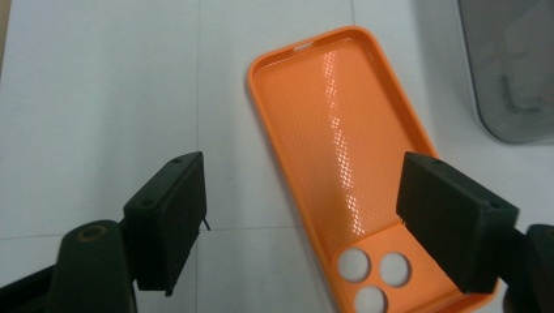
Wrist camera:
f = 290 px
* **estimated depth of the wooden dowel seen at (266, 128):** Wooden dowel not visible.
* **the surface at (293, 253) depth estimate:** 145 mm.
